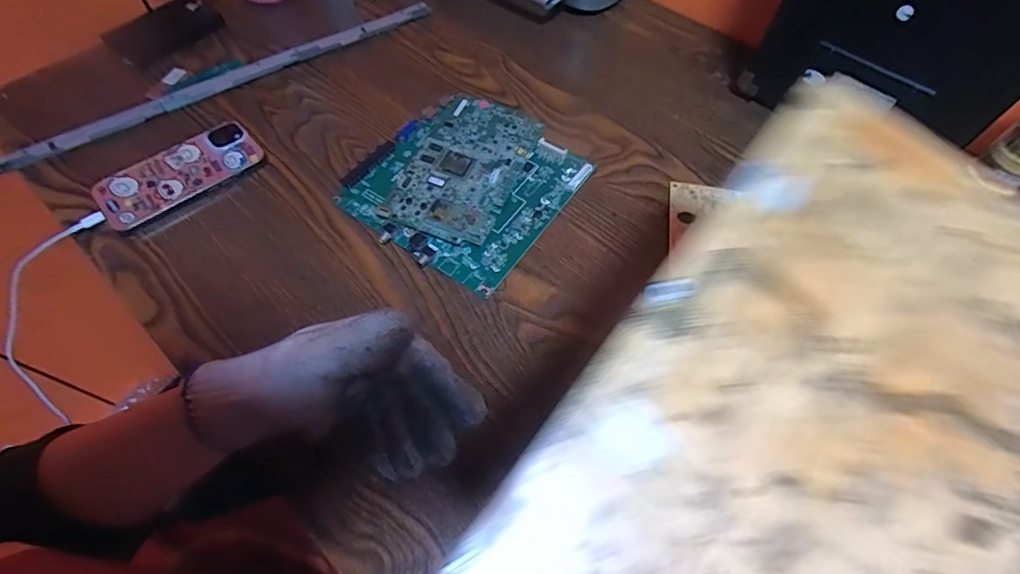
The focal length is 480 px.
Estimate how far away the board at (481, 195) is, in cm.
46.9
